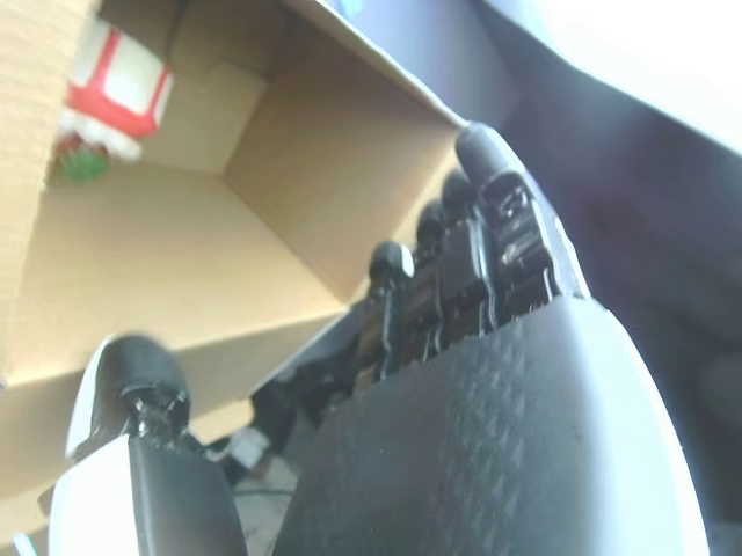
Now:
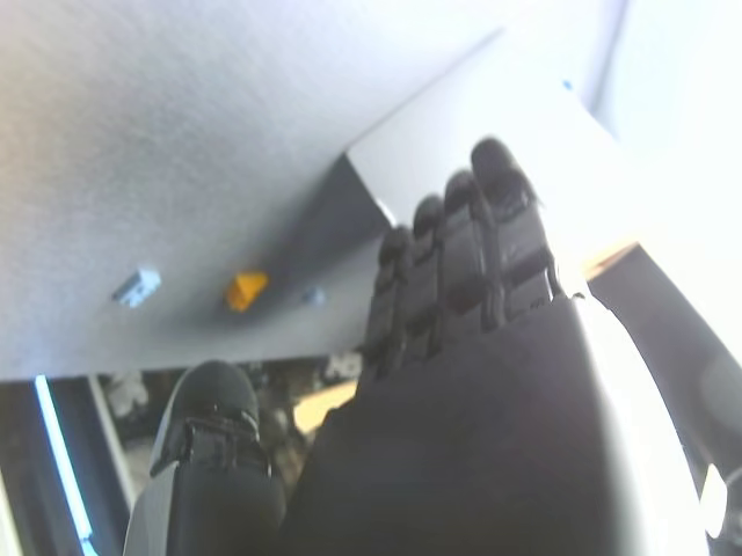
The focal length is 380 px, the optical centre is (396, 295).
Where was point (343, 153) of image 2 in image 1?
out of view
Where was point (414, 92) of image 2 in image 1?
out of view
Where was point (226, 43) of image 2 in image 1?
out of view
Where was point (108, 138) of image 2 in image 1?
out of view
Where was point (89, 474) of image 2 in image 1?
out of view
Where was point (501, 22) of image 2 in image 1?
out of view
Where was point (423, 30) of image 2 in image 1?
out of view
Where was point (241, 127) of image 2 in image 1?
out of view
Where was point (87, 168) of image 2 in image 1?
out of view
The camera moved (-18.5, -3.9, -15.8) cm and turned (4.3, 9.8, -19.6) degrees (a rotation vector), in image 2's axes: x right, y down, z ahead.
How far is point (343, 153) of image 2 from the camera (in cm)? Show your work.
Same point in image 1: out of view, so can't triangulate
Estimated depth ≈ 29.3 cm
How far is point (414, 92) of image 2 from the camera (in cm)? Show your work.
Same point in image 1: out of view, so can't triangulate
Estimated depth ≈ 27.2 cm
